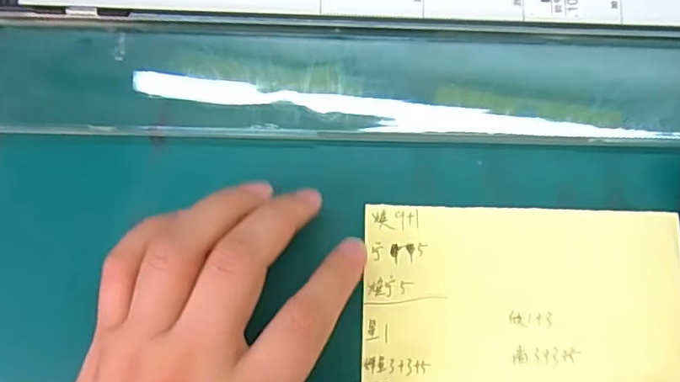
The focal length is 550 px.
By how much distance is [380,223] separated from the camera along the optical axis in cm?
25.6

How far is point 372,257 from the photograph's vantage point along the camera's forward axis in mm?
253

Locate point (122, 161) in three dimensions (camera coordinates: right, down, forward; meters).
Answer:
(-0.100, -0.014, 0.260)

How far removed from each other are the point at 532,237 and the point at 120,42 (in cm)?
21.7

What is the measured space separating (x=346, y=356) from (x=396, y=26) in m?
0.16

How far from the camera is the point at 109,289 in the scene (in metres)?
0.21

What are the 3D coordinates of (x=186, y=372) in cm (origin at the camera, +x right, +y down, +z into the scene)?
(-5.2, 6.2, 19.3)

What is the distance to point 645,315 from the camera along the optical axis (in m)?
0.25

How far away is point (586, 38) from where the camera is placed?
26.7cm

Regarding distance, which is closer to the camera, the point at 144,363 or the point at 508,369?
the point at 144,363

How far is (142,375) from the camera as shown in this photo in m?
0.20

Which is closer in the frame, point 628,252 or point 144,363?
point 144,363

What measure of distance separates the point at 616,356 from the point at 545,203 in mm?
77

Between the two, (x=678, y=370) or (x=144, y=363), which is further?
(x=678, y=370)

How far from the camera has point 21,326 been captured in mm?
250

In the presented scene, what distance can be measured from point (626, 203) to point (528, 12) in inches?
4.15

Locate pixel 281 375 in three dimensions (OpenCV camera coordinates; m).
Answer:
(-0.020, 0.065, 0.197)

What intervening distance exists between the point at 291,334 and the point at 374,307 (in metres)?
0.06

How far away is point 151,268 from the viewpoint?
19.9cm

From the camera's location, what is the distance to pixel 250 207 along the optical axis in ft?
0.72

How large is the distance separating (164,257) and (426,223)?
0.386ft
